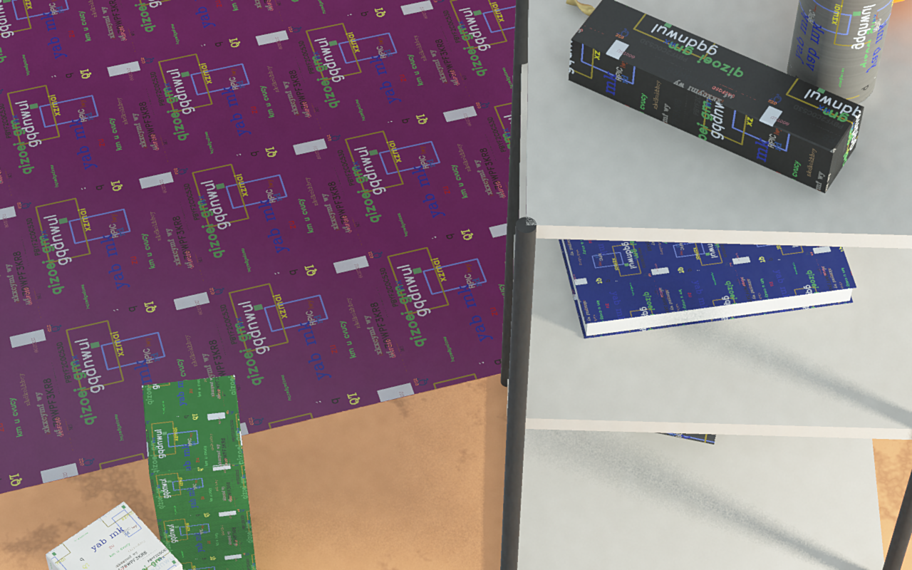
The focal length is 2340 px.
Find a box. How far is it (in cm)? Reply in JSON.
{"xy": [715, 94], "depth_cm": 134.8}
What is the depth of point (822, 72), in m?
1.364
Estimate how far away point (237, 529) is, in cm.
177.9
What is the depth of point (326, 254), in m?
2.943
